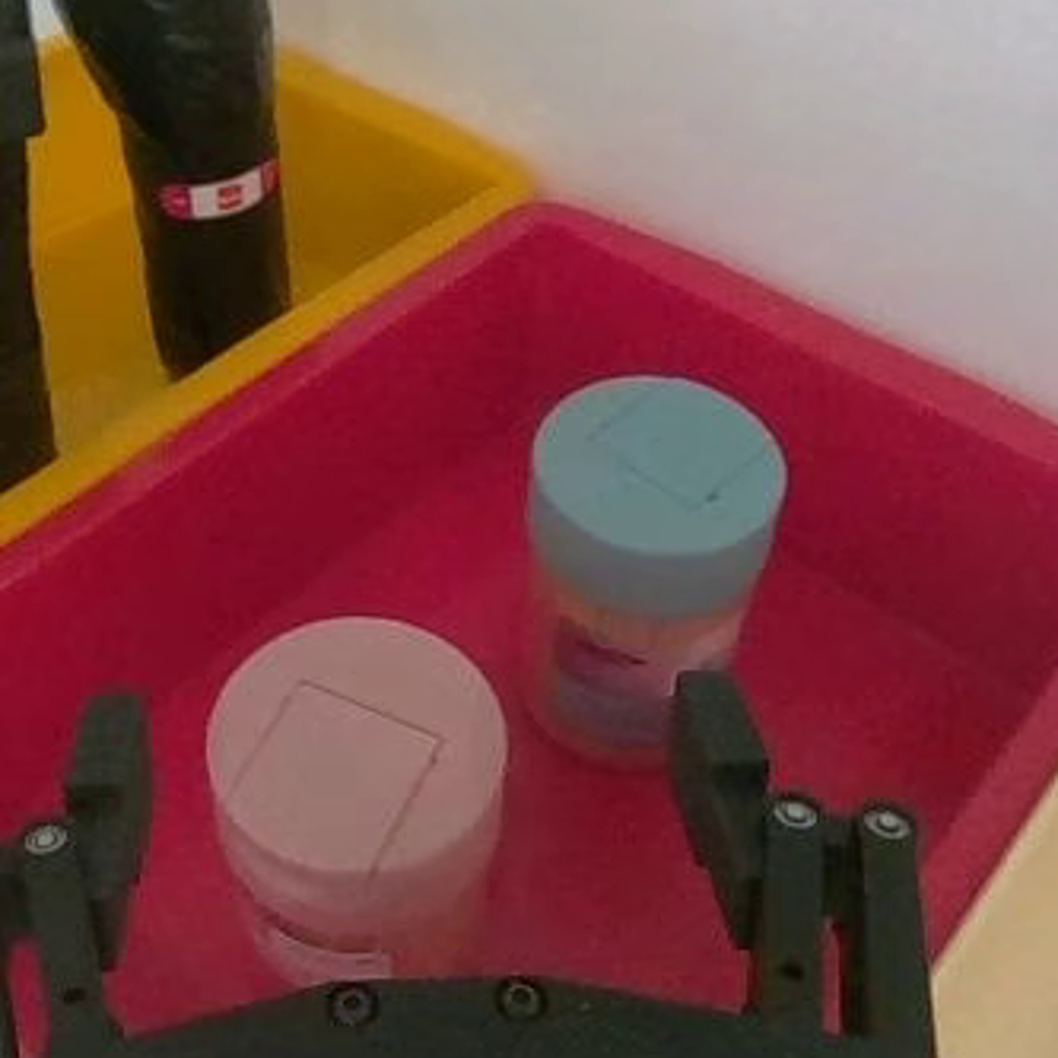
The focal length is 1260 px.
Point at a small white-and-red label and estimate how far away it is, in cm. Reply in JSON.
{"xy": [189, 201], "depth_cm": 32.7}
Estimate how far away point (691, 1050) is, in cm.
10.6
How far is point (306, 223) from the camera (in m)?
0.408
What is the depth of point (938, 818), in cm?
27.0
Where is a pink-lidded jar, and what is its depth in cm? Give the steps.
Location: (360, 745)
Edge pixels: (217, 808), (499, 788)
Size in the image = sqrt((499 - 217)^2 + (808 - 788)^2) = 283 px
Actual size ≈ 4.4 cm
Depth = focal length * actual size / size in the image = 1260 * 4.4 / 283 = 19.6 cm
